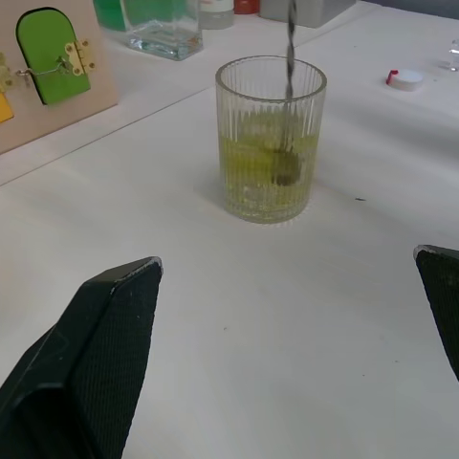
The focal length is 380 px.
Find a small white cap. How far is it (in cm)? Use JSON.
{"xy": [405, 80], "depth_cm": 41.5}
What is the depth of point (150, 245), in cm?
25.4
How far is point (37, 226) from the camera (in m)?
0.267
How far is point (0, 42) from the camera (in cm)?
28.0
